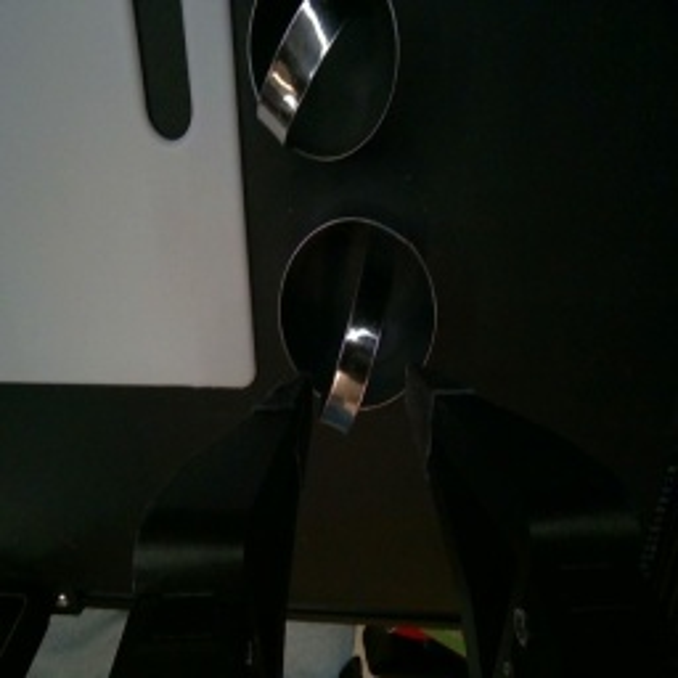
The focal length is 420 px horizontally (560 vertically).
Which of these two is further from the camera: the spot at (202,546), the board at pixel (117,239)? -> The board at pixel (117,239).
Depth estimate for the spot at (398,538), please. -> Approximately 27.7 centimetres.
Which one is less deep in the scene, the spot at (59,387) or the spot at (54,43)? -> The spot at (54,43).
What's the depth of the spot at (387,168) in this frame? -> Approximately 20.3 centimetres.
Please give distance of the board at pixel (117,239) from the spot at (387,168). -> Approximately 14.5 centimetres.
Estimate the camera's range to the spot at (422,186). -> Approximately 20.4 centimetres.
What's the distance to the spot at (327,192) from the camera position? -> Approximately 20.9 centimetres.
